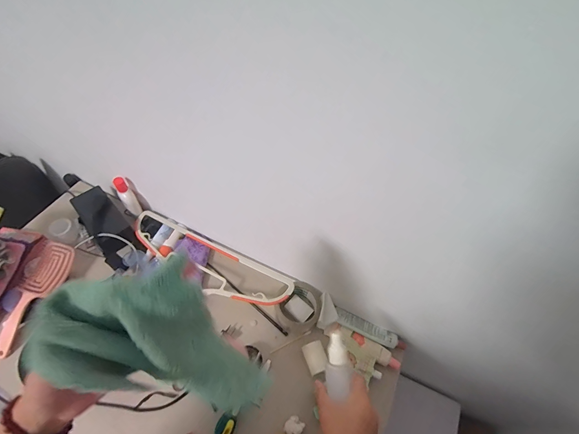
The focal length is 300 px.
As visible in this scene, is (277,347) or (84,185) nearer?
(277,347)

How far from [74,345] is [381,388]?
1.768 feet

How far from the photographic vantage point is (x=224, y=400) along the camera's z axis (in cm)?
31.8

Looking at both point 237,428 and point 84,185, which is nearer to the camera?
point 237,428

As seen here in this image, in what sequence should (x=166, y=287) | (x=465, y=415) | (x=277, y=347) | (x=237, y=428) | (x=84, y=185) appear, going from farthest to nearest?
(x=84, y=185) > (x=465, y=415) > (x=277, y=347) > (x=237, y=428) > (x=166, y=287)

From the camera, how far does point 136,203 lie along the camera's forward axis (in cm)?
70.2

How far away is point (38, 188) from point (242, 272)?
639 millimetres

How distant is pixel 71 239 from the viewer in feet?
2.174

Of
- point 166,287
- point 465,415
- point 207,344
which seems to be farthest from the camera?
point 465,415

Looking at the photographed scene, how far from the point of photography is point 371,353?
0.585m

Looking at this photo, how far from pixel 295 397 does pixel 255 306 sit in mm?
183

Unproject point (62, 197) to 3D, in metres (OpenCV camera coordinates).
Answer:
(-0.593, -0.048, 0.745)

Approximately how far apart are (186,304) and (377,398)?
1.558 feet

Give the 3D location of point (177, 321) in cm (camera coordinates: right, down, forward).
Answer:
(-9.9, 9.3, 25.5)

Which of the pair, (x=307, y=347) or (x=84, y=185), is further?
(x=84, y=185)

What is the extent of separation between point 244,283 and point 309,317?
15.9 centimetres

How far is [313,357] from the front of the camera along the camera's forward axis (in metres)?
0.556

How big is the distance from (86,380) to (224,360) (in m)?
0.124

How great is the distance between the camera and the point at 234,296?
0.599 m

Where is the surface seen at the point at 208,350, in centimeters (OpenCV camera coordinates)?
(-8.2, 13.4, 29.0)

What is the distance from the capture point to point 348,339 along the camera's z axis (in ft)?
1.957

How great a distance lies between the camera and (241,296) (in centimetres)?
59.8

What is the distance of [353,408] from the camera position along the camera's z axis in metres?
0.390
